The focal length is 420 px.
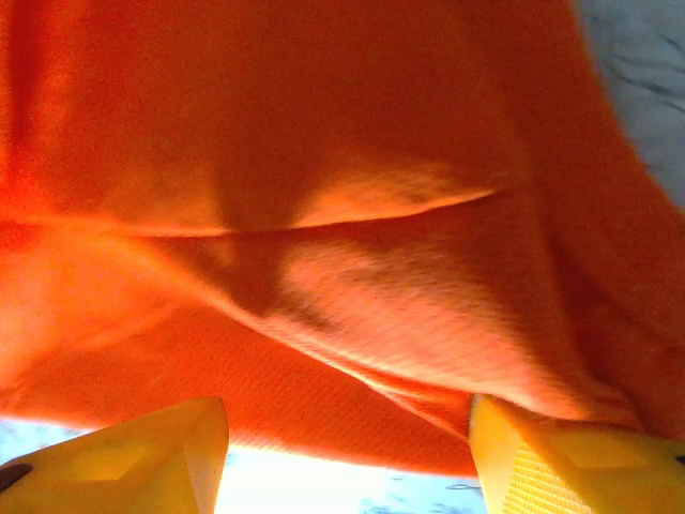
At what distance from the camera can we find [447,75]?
0.064 m

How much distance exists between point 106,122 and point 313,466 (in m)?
0.113

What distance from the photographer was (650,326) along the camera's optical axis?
70 millimetres

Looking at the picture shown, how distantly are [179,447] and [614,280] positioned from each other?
0.077 meters

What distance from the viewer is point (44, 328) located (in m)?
0.124

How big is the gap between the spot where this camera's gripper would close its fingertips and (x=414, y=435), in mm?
19

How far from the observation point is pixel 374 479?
124 mm

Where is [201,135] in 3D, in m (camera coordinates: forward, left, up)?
(0.083, 0.029, 0.024)

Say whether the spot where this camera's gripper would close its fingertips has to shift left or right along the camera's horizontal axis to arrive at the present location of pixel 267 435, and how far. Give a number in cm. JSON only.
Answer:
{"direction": "left", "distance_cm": 2.2}

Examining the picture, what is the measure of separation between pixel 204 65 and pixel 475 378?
7.8 centimetres

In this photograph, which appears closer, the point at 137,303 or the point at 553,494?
the point at 553,494

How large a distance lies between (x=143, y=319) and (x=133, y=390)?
22mm

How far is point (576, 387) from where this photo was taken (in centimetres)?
7.3

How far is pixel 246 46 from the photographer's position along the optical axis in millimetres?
73

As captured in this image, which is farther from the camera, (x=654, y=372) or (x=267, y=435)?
(x=267, y=435)

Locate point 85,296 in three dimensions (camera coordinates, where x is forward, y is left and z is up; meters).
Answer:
(0.116, 0.073, -0.011)

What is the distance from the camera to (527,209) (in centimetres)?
6.8

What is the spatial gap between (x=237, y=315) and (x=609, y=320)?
7.5 centimetres

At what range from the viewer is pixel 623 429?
0.071 m

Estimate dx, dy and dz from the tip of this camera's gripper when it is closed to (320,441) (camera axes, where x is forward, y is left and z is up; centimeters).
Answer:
(1.1, 0.8, -1.1)

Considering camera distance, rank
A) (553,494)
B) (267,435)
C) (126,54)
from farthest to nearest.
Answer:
(267,435), (126,54), (553,494)

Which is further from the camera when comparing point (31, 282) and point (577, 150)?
point (31, 282)

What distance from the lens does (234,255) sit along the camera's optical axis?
91 mm

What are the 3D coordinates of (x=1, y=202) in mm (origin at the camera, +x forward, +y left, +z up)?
(106, 88, 14)

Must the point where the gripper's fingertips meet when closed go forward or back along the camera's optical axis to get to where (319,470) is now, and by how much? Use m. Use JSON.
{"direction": "forward", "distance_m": 0.040}

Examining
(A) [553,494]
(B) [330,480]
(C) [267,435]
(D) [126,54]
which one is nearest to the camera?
(A) [553,494]
